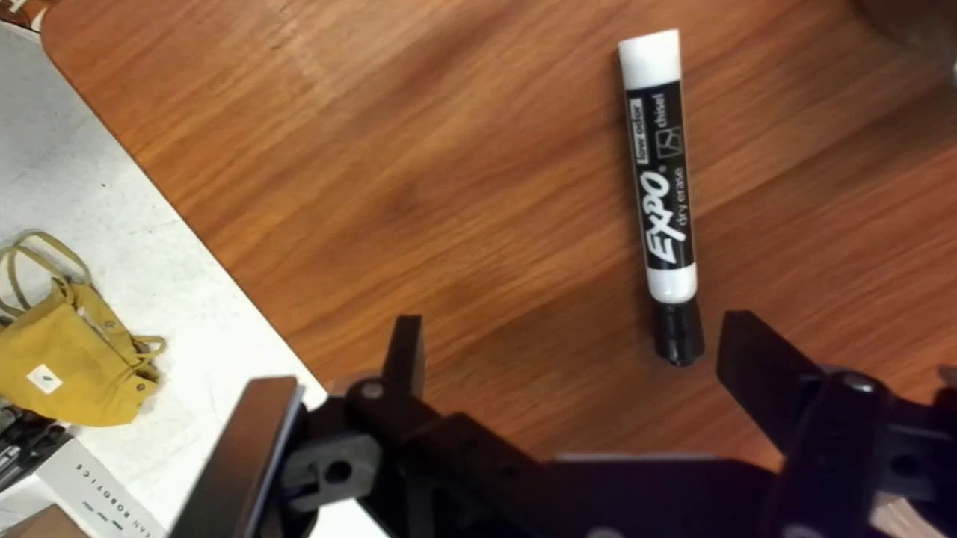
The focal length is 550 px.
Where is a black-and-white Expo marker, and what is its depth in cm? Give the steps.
Location: (662, 179)
Opposite edges: (648, 34), (675, 366)
Size in the image = √((675 - 648)² + (366 - 34)²) = 333 px
Real size ≈ 12.3 cm
Distance = focal length × real size / size in the image = 550 × 12.3 / 333 = 20.3 cm
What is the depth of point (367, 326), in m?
0.23
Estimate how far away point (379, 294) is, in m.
0.23
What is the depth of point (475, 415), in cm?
24.1
